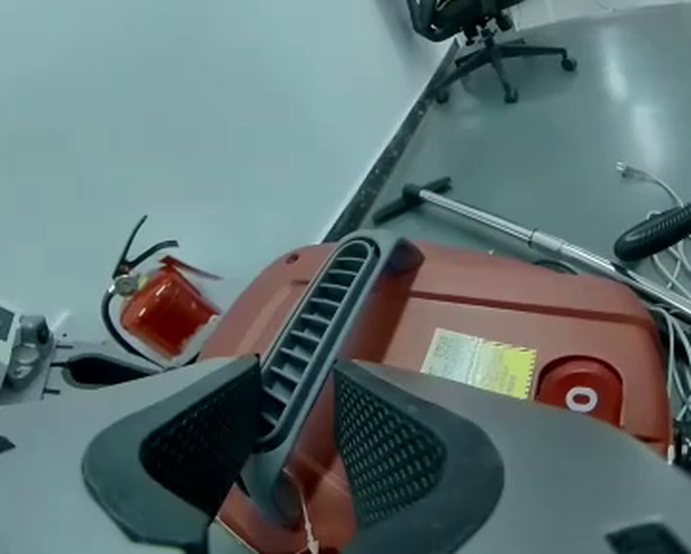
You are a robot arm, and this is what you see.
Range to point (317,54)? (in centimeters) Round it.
69 centimeters, roughly.
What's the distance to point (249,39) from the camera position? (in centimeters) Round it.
Close to 52 centimeters.
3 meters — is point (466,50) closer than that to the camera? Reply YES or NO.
YES.
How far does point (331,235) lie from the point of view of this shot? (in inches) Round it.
Looks like 32 inches.
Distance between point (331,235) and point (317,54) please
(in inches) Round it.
It's about 22 inches.
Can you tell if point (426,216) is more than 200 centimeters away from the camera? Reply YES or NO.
NO.
